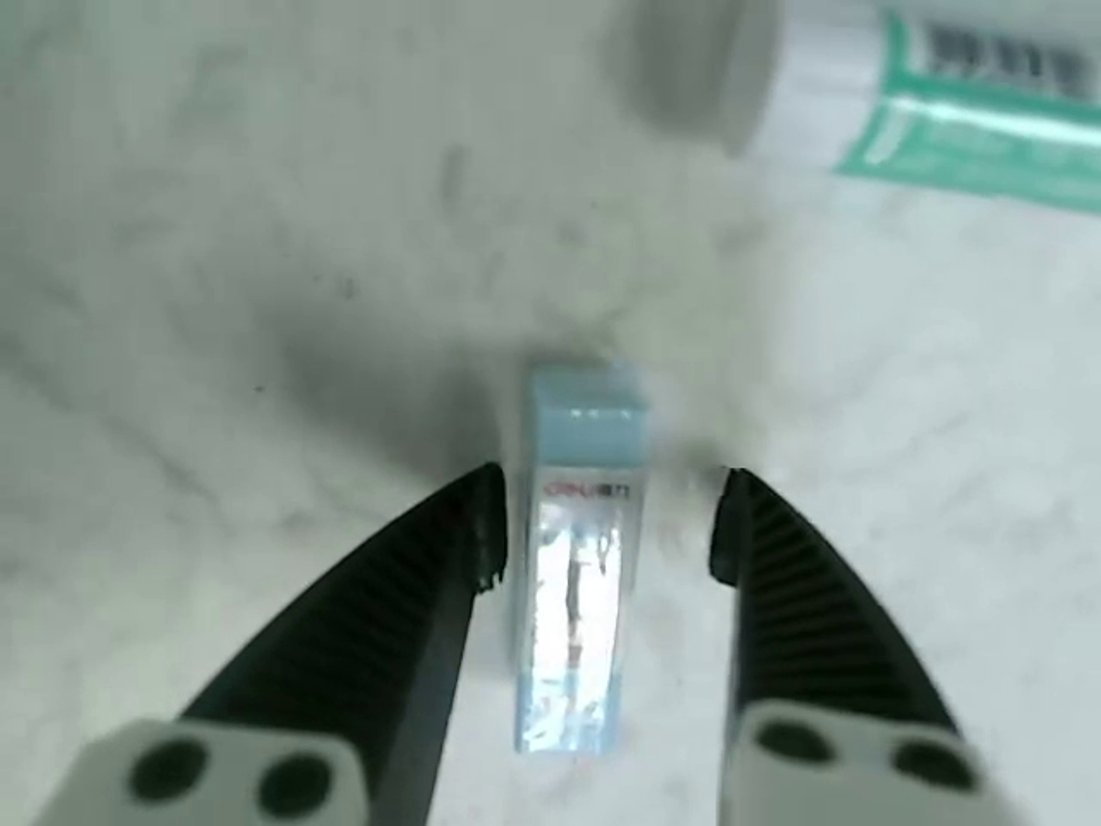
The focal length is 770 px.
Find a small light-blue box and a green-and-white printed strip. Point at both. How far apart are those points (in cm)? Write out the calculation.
Small light-blue box: at (577, 553), depth ≈ 12.3 cm
Green-and-white printed strip: at (990, 85), depth ≈ 10.4 cm
Gap in the image plane ≈ 8.6 cm
Depth gap = 12.3 − 10.4 = 1.9 cm
Straight-line distance = √(gap in the image plane² + depth gap²) = √(8.6² + 1.9²) = 8.8 cm
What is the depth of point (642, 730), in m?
0.151
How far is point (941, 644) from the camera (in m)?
0.152
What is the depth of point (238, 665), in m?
0.089
